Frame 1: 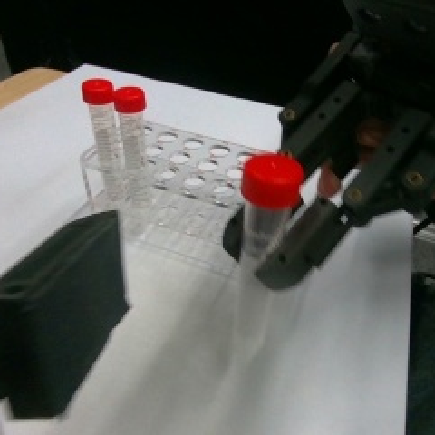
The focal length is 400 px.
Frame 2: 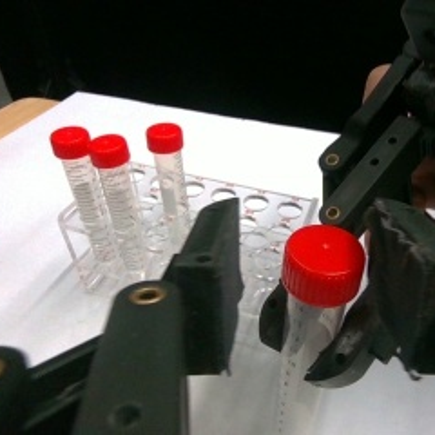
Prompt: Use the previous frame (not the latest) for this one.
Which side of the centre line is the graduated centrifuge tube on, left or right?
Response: left

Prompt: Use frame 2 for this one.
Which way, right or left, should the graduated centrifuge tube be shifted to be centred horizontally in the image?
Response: right

